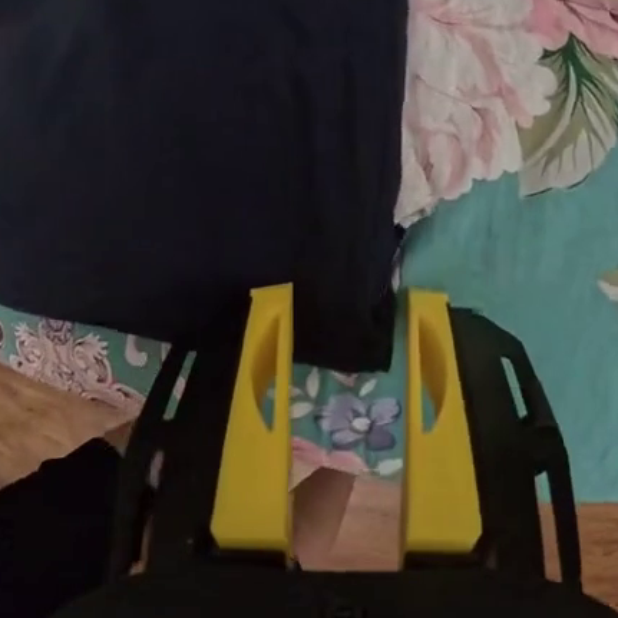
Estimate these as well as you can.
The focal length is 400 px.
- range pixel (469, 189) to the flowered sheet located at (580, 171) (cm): 5.1
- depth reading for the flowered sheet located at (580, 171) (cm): 14.1
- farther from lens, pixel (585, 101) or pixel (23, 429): pixel (23, 429)
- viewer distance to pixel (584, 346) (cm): 14.7
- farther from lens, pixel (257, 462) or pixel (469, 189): pixel (469, 189)
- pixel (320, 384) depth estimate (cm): 19.4
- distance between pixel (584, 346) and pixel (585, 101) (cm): 10.9
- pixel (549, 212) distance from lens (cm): 14.8
